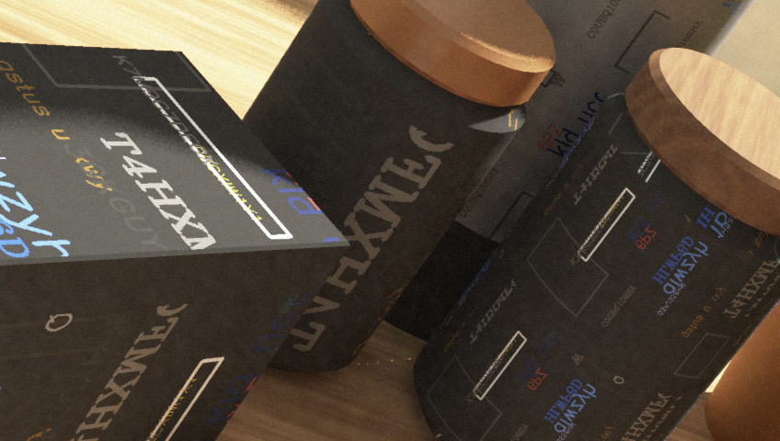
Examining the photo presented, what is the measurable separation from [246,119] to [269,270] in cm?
8.7

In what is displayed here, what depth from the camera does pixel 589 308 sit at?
571 millimetres

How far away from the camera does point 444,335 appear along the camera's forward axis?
60.9cm

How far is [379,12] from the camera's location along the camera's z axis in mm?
544

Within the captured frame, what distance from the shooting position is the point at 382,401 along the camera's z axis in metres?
0.61

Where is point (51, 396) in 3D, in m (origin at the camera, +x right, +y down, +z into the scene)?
(-0.074, 0.039, 0.479)

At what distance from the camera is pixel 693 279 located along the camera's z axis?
22.10 inches

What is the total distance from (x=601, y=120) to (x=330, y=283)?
8.3cm

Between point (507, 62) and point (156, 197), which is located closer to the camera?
point (156, 197)

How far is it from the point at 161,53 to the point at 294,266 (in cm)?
7.1

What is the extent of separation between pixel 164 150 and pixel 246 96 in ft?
0.70

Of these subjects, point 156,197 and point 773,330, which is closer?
point 156,197

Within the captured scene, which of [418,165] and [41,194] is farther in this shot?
[418,165]

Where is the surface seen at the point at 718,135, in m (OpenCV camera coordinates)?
(0.083, -0.022, 0.553)

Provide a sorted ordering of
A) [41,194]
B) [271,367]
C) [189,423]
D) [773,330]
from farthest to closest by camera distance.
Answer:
1. [773,330]
2. [271,367]
3. [189,423]
4. [41,194]

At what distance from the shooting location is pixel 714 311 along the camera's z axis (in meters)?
0.57

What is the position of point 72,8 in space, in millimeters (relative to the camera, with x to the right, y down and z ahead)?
(-101, -68, 694)

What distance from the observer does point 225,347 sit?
1.686ft

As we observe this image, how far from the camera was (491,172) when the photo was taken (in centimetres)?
62.1

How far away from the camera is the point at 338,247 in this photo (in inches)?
20.23

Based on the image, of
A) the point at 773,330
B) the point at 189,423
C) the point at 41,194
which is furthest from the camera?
the point at 773,330

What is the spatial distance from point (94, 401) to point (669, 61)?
0.18 m

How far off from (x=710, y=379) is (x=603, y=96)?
0.08 m
